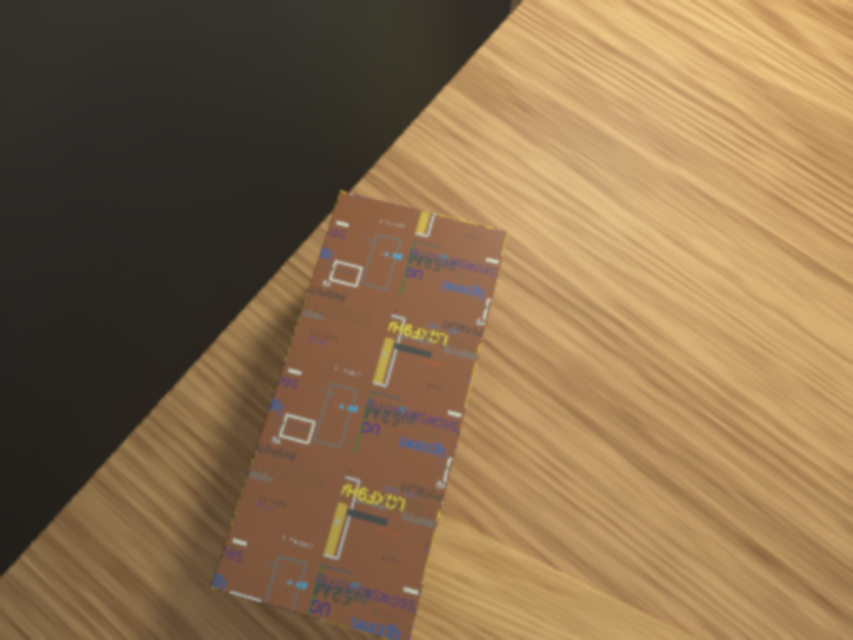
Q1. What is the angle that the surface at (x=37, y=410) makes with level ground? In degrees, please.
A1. 90

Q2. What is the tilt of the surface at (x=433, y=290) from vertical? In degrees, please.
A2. 90

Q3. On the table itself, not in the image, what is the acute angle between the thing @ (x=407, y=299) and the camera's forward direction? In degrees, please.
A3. 14

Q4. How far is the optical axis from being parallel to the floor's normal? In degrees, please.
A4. 14

